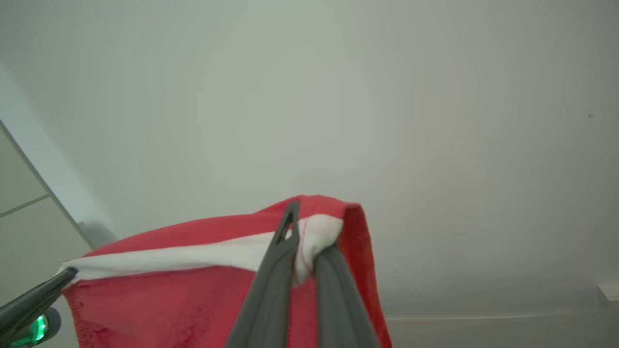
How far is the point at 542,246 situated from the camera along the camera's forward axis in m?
0.370

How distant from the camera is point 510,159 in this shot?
351 mm

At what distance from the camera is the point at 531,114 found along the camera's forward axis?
1.039ft

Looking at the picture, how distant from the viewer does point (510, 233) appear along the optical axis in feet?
1.272

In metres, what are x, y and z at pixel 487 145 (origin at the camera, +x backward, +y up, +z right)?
(-0.358, 0.044, 0.272)

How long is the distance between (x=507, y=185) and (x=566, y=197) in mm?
76

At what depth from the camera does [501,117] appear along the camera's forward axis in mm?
333

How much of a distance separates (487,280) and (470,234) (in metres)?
0.103

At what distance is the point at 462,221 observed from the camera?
420 mm

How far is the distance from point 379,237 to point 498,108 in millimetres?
307

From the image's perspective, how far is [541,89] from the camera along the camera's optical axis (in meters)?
0.299

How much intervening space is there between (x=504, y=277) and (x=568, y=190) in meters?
0.187

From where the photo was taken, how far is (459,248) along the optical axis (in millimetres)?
440

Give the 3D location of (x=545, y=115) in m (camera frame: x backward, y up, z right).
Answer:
(-0.310, 0.080, 0.321)

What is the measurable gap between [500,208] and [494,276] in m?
0.142

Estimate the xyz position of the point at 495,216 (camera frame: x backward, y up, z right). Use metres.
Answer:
(-0.391, -0.071, 0.311)

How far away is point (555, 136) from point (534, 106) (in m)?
0.054

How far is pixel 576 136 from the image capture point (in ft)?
0.994
